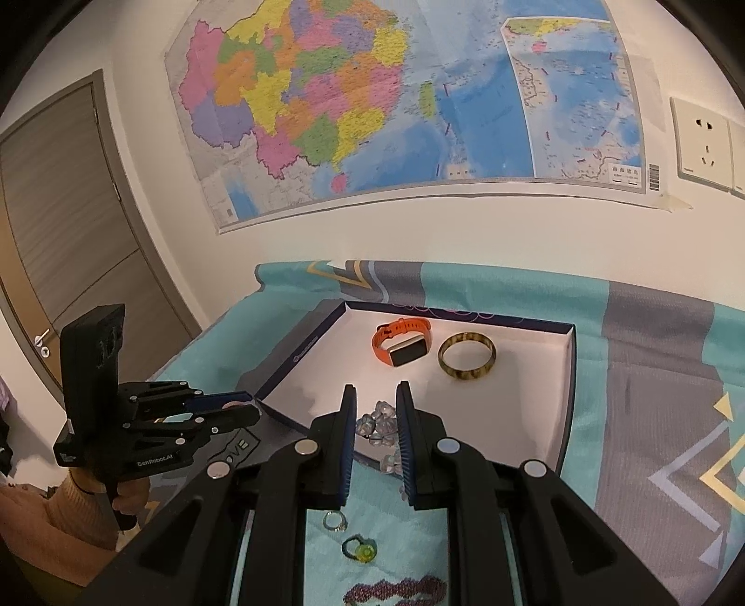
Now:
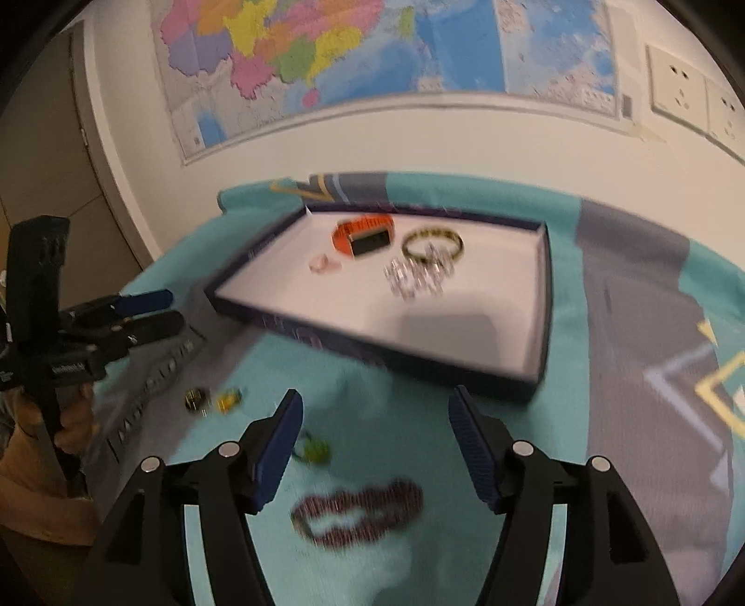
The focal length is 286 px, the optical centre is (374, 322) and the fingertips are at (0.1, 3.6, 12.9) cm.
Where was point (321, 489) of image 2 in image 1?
[368, 580]
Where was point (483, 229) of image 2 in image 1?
[514, 333]
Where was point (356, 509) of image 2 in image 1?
[395, 595]
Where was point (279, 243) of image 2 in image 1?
[321, 341]
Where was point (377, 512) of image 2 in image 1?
[412, 598]
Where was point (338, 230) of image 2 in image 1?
[378, 334]
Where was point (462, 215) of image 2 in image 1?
[494, 319]
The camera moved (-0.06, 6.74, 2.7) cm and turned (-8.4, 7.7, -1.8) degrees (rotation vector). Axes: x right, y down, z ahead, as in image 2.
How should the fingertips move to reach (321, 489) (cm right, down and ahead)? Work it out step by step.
Same point in image 1: (368, 580)
Lens distortion: too large to triangulate
Estimated depth ≈ 13.8 cm
Right of the camera ≈ -2.9 cm
Down from the camera ≈ 9.3 cm
From the fingertips = (right, down, depth) - fingertips = (-2.9, 9.3, 13.8) - (0.1, 3.6, 12.9) = (-3.0, 5.7, 0.9) cm
Between the fingers? no
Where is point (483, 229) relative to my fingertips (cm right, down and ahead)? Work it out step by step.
Same point in image 1: (514, 333)
Lens distortion: too large to triangulate
Estimated depth ≈ 26.7 cm
Right of the camera ≈ 11.2 cm
Down from the camera ≈ -9.5 cm
From the fingertips = (right, down, depth) - fingertips = (11.2, -9.5, 26.7) - (0.1, 3.6, 12.9) = (11.1, -13.1, 13.8) cm
Between the fingers? no
